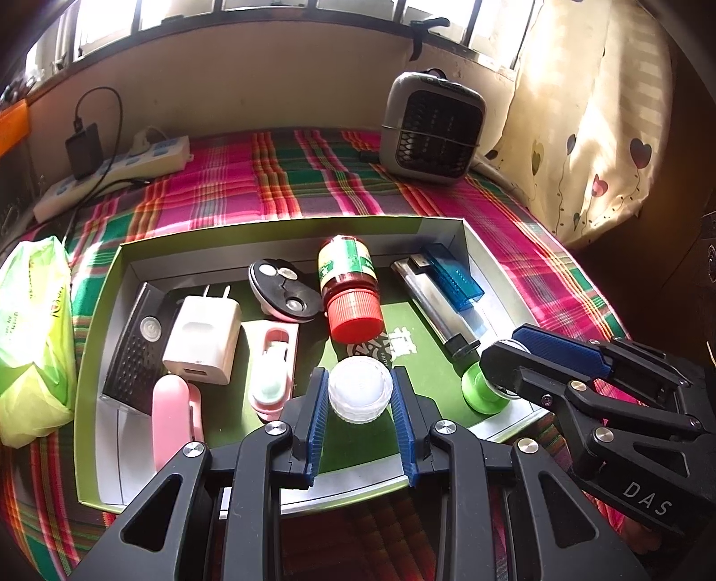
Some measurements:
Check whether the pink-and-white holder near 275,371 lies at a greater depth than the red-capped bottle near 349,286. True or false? False
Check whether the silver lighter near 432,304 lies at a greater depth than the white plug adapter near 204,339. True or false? True
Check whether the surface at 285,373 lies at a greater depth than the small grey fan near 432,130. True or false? False
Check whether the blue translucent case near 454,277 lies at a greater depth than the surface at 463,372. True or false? True
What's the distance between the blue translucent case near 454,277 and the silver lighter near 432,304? ~1.1 in
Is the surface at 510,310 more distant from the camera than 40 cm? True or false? False
